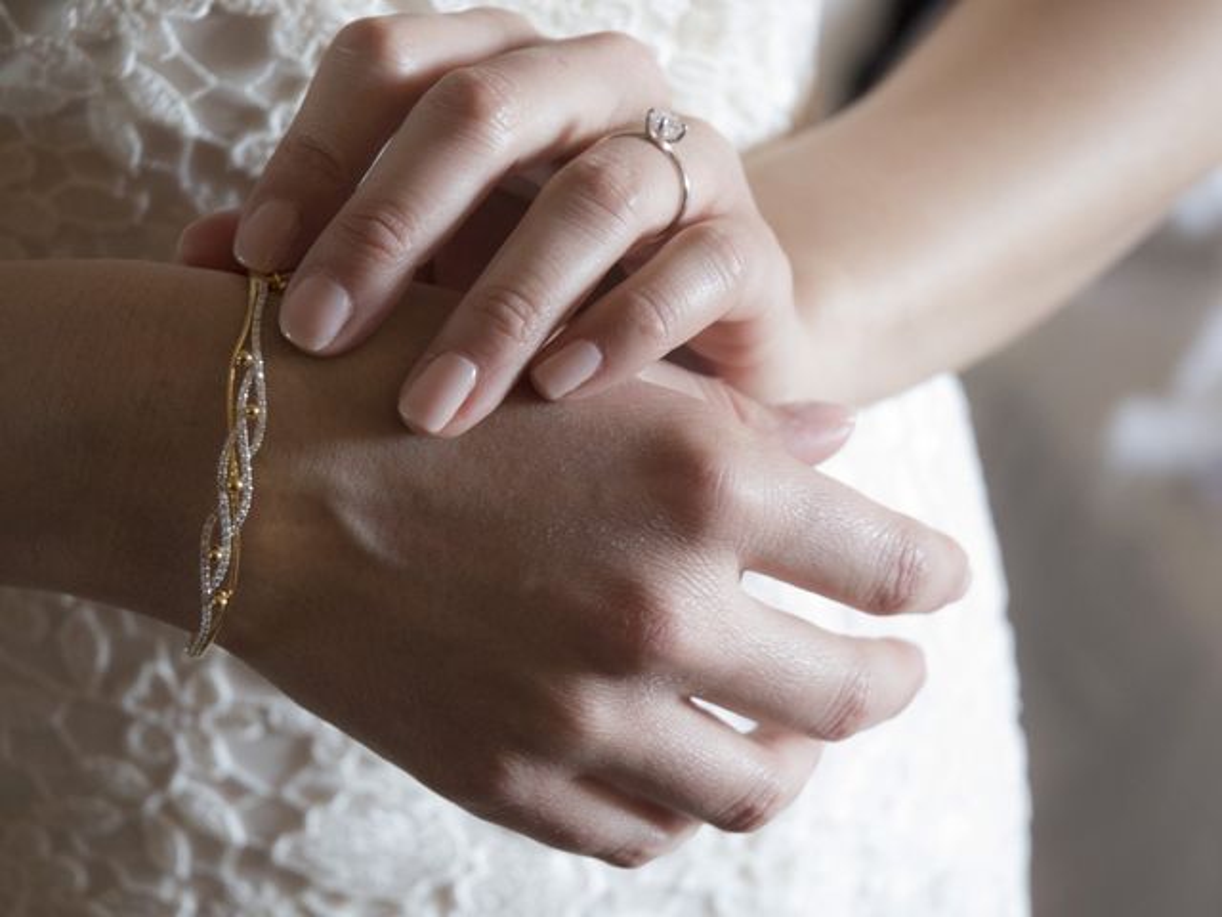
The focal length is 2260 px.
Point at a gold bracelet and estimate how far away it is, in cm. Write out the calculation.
Pixel: (235, 465)
Opposite edges: (205, 652), (266, 277)
Apparent size = sqrt((266 - 205)^2 + (652 - 277)^2) = 380 px
Actual size ≈ 5.8 cm
Depth = focal length * actual size / apparent size = 2260 * 5.8 / 380 = 34.5 cm
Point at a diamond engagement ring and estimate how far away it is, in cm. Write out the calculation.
Pixel: (665, 142)
Opposite edges: (653, 109), (682, 218)
Apparent size = sqrt((682 - 653)^2 + (218 - 109)^2) = 113 px
Actual size ≈ 1.8 cm
Depth = focal length * actual size / apparent size = 2260 * 1.8 / 113 = 36.0 cm
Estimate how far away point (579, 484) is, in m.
0.350
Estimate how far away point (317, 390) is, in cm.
35.0
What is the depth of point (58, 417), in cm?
34.9
